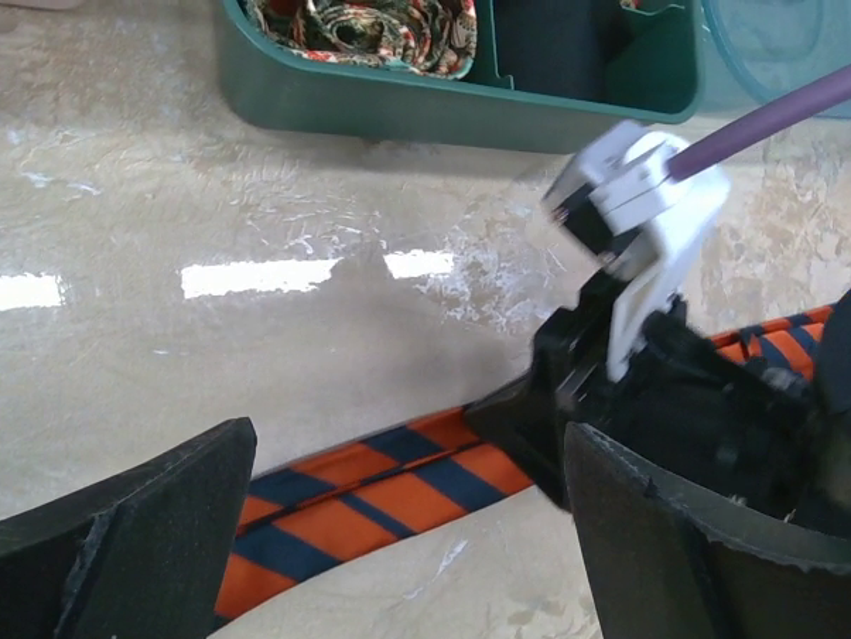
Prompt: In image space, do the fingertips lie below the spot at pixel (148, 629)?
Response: no

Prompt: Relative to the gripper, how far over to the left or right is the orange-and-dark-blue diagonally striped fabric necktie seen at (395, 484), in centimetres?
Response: 1.3cm left

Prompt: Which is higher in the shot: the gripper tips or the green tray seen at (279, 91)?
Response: the green tray seen at (279, 91)

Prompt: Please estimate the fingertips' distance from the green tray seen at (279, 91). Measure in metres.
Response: 0.150m

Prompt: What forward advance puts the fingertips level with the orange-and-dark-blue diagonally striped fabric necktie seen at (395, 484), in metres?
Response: 0.056m

